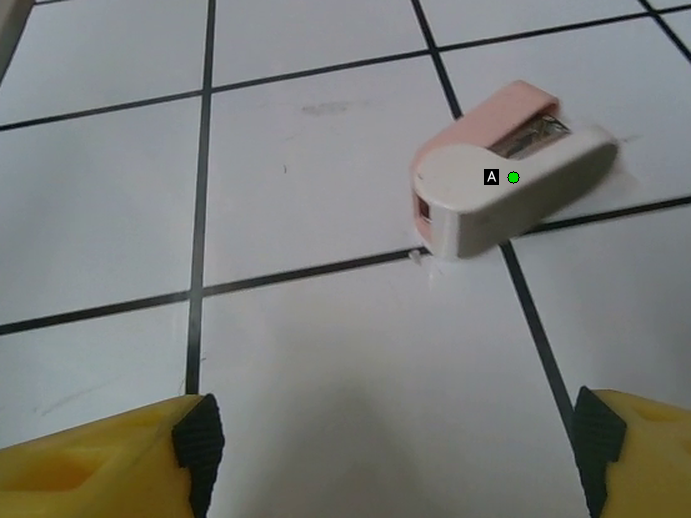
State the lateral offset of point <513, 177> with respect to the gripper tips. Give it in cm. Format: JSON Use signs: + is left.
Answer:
{"left_cm": -3}
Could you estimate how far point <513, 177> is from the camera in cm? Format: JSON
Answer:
{"result_cm": 14}
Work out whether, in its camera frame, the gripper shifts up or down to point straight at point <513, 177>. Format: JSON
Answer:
{"result": "up"}
